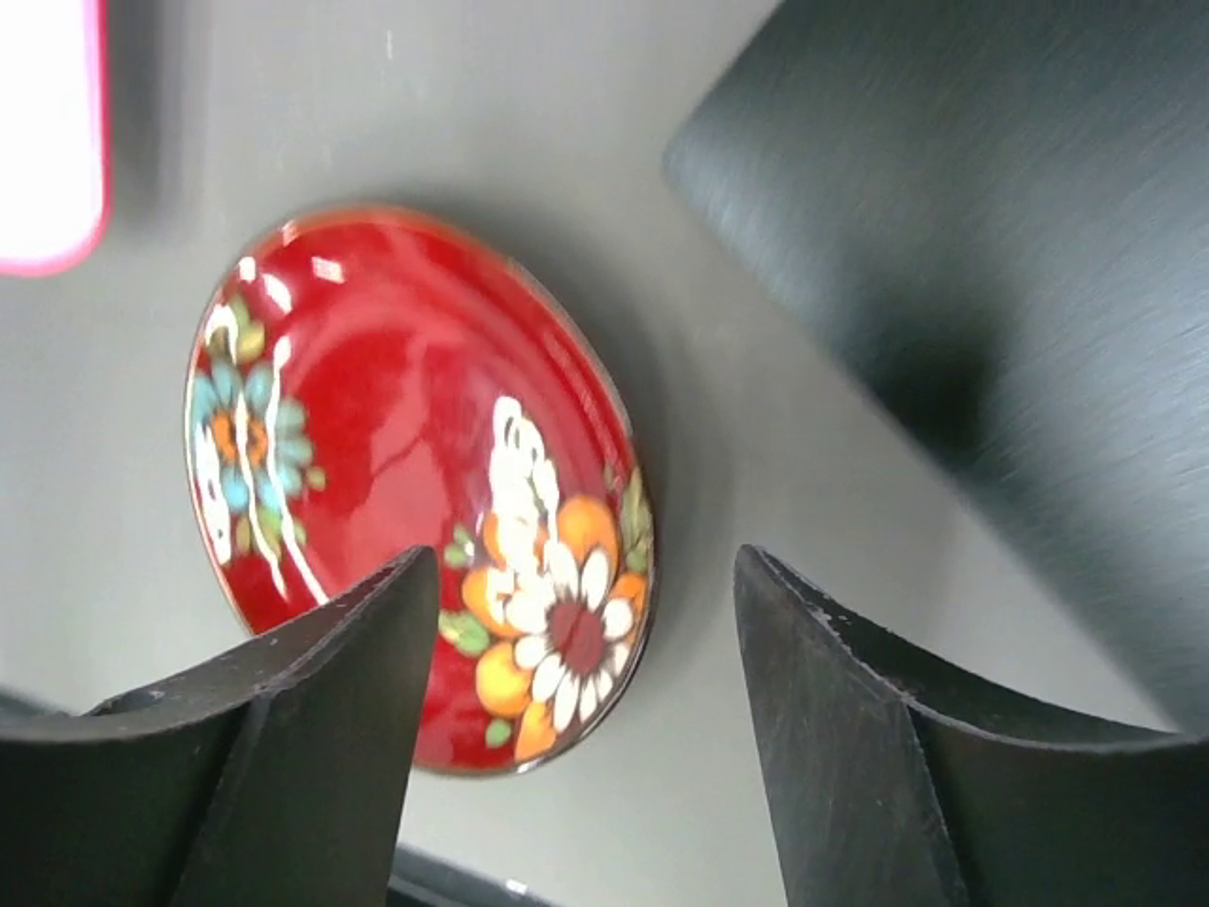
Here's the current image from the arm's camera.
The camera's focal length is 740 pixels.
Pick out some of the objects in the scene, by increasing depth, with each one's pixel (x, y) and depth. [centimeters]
black mat: [994, 216]; 13.6 cm
red floral plate: [365, 386]; 20.6 cm
white pink tray: [53, 189]; 21.1 cm

